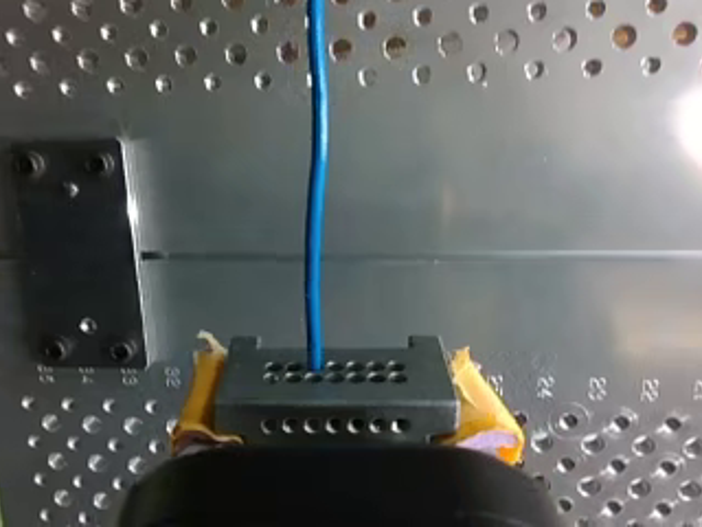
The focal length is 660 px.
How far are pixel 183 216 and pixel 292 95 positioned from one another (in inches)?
2.65

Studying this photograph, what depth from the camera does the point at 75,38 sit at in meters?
0.259

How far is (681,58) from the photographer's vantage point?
0.240 metres

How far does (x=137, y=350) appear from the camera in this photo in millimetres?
283

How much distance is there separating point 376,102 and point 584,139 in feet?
0.256

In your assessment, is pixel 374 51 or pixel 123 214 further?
pixel 123 214

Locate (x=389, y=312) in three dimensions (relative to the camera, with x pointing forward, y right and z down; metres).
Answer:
(0.273, 0.016, 0.020)

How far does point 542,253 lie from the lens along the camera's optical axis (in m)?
0.261

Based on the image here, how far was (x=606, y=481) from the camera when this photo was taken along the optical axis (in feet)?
0.921

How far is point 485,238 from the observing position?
10.30 inches

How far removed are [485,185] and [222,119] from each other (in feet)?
0.348

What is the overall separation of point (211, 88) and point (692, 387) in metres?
0.223

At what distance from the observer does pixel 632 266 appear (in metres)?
0.259

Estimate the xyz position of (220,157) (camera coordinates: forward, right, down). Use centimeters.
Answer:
(26.4, -5.2, -4.3)

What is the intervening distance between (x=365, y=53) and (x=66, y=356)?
0.181 meters

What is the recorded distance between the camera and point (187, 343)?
286 mm

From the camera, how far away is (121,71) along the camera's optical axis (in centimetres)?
26.0

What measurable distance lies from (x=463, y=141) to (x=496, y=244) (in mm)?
42

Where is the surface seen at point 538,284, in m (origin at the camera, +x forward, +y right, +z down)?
(0.264, 0.074, 0.008)

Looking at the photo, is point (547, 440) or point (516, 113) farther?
point (547, 440)

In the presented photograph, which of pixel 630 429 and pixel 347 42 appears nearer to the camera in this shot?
pixel 347 42
